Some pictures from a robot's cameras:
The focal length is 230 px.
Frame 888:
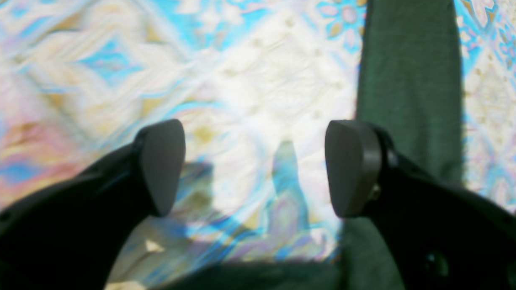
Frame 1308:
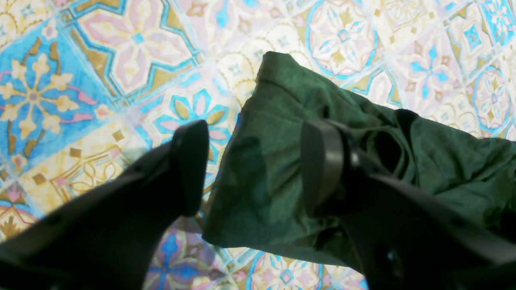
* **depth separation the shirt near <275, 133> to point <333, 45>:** 4.9 centimeters.
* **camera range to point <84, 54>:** 18.5 centimeters.
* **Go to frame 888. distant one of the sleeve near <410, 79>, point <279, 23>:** The sleeve near <410, 79>.
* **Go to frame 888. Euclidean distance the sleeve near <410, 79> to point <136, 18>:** 23.6 centimeters.
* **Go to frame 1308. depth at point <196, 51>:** 20.6 centimeters.
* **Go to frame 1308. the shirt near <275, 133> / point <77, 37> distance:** 17.4 centimeters.
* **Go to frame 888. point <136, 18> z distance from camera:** 15.7 centimeters.
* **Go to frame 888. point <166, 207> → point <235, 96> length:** 10.3 centimeters.
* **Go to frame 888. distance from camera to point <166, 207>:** 8.7 centimeters.
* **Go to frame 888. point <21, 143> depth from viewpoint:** 13.4 centimeters.
